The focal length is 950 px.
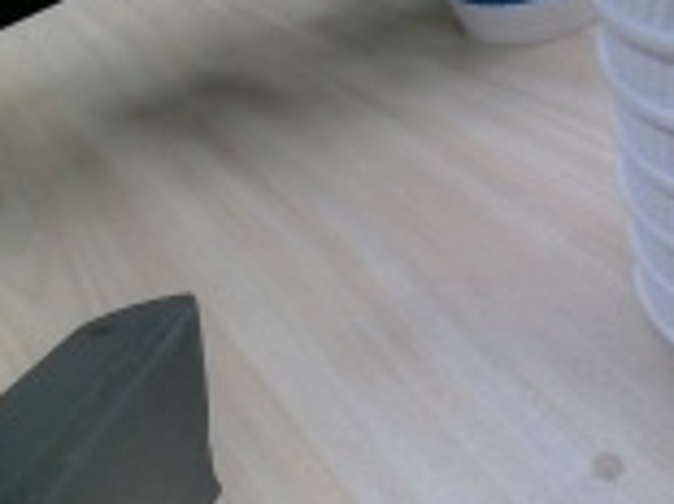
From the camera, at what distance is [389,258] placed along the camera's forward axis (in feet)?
0.84

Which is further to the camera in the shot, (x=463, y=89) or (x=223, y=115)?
(x=223, y=115)

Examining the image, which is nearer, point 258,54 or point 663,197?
point 663,197

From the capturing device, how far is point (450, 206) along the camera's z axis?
0.26 metres

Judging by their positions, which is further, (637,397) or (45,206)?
(45,206)

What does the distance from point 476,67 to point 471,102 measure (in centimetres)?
2.1

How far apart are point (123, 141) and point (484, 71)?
0.437 feet

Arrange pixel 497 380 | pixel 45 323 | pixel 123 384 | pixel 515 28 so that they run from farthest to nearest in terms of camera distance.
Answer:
pixel 515 28
pixel 45 323
pixel 497 380
pixel 123 384

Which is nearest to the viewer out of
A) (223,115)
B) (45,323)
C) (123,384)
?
(123,384)

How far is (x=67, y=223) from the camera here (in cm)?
32.4

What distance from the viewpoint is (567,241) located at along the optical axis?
23.6 centimetres

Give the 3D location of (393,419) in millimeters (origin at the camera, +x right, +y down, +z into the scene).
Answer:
(13, 37, 209)

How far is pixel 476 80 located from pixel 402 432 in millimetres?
146

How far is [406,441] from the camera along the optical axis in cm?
20.3

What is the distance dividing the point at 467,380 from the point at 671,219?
0.06m

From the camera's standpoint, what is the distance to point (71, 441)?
0.07 m

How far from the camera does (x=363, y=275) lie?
25.2 centimetres

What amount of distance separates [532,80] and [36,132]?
19.7cm

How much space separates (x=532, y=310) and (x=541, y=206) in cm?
4.0

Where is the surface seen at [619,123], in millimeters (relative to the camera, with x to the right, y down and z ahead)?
(54, -25, 176)

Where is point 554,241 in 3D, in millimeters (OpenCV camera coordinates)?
(56, -3, 237)

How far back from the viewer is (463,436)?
199mm

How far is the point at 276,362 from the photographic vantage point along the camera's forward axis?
0.778 feet
